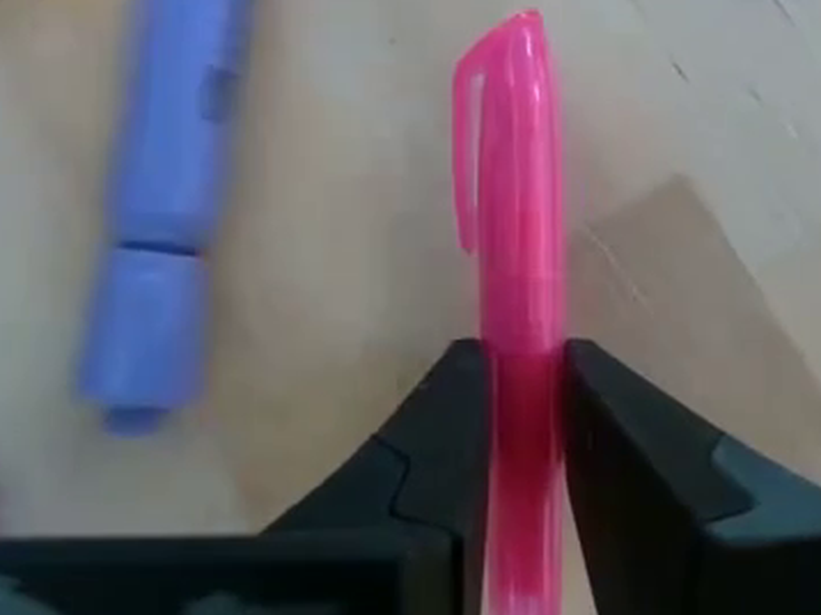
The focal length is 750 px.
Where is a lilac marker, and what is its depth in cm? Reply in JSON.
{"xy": [141, 363], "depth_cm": 11.5}
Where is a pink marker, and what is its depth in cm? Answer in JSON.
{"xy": [507, 157], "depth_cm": 11.0}
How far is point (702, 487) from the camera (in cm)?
6.5
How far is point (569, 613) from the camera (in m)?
0.124
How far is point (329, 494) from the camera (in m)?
0.064
